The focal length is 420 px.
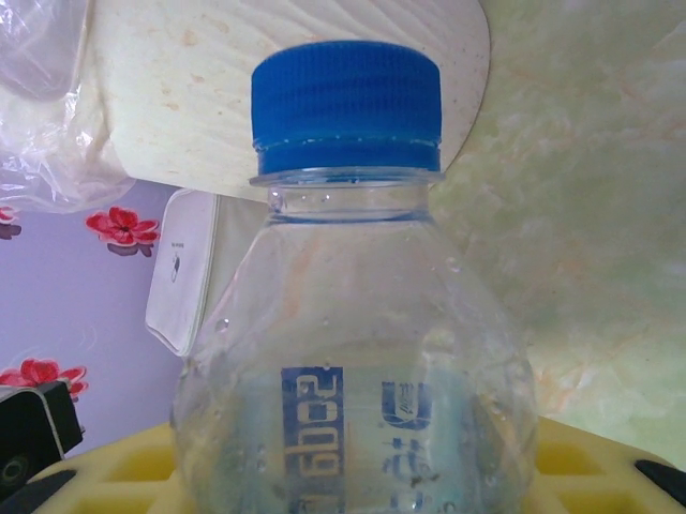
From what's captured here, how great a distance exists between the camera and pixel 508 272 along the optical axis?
26.7cm

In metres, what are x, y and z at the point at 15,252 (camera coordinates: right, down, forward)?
(-0.505, -0.009, 0.631)

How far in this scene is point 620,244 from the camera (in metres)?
0.22

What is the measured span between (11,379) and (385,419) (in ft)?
2.42

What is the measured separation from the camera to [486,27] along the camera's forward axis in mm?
300

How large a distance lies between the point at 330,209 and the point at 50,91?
7.16 inches

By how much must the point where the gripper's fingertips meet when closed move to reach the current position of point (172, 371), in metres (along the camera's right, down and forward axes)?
(-0.304, 0.160, 0.628)

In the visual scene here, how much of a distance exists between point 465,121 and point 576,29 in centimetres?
8.4

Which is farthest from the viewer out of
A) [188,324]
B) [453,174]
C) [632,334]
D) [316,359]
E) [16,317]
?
[16,317]

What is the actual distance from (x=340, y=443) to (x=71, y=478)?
4.1 cm

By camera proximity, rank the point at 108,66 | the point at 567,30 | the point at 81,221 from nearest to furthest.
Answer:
1. the point at 108,66
2. the point at 567,30
3. the point at 81,221

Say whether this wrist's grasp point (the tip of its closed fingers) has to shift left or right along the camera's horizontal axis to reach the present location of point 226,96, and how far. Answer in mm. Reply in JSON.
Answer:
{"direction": "left", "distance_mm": 63}

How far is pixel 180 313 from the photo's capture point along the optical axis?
526mm

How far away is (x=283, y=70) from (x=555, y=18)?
0.28 metres

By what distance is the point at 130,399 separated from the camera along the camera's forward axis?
676mm

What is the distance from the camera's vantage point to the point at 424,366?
0.220 ft

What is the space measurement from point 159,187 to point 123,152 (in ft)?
1.96

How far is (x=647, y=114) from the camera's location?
216 millimetres

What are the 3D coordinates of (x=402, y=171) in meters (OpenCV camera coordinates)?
(0.010, -0.015, 0.074)

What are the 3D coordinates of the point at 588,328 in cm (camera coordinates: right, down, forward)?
(13.0, 3.8, 22.2)

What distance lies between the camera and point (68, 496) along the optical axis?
0.189ft

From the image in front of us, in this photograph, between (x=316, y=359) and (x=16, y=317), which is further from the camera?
(x=16, y=317)

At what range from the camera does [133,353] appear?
27.29 inches

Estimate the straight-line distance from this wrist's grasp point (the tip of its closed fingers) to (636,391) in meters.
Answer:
0.18

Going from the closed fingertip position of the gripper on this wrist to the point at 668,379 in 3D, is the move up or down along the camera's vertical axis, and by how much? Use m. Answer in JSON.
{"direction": "down", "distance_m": 0.020}

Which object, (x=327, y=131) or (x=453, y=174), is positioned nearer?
(x=327, y=131)

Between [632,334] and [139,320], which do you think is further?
[139,320]
